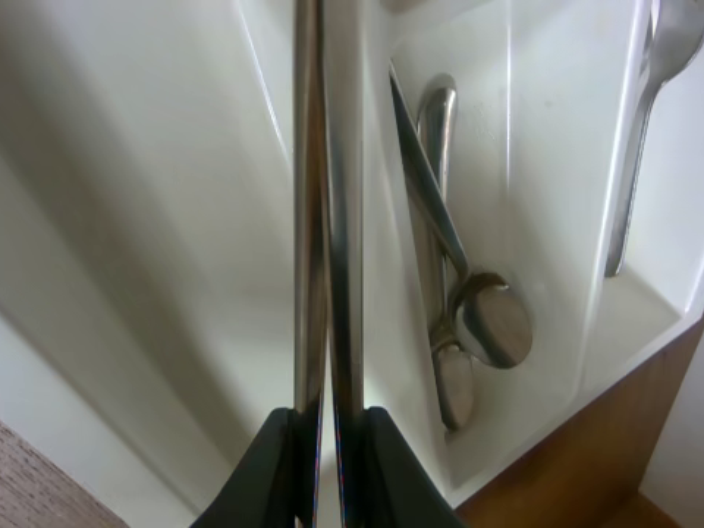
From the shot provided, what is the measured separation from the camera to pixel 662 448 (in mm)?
687

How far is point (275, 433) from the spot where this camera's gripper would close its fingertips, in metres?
0.018

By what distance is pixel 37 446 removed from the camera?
0.110 metres

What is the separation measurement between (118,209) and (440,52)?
0.127 m

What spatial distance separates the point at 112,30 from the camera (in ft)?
0.396

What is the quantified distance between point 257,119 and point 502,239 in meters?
0.147

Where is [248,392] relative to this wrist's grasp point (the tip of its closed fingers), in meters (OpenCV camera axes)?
(-0.041, 0.022, 0.112)

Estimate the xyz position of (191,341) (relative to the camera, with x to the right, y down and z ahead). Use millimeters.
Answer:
(-61, 29, 179)

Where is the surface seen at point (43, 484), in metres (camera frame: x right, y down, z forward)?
(-0.120, 0.085, 0.178)

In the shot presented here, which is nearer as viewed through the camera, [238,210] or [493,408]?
[238,210]

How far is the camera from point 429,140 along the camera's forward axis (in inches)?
7.65

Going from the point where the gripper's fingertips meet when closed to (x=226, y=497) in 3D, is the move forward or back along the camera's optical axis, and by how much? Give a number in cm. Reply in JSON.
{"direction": "back", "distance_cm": 3.5}

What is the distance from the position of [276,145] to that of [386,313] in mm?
71

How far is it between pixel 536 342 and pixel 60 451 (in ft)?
0.772

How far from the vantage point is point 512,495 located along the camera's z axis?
1.517 feet

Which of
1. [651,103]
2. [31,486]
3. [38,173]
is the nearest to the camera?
[38,173]

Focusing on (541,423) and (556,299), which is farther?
(541,423)

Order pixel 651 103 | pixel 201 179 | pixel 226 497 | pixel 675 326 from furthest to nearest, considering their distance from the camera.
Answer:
pixel 675 326 > pixel 651 103 > pixel 201 179 > pixel 226 497

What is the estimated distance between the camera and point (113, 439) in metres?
0.122

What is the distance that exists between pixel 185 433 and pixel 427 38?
17.7 centimetres

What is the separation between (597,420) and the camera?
49.1 centimetres

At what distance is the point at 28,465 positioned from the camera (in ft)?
0.560

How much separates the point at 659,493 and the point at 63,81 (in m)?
0.922

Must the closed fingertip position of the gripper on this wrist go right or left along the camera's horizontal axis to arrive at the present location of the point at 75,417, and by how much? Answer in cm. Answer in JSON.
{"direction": "left", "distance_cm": 6.3}

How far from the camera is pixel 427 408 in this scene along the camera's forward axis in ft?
0.726

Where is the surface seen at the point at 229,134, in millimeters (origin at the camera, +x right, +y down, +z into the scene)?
(-39, -42, 151)

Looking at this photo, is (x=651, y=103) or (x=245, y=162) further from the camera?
(x=651, y=103)
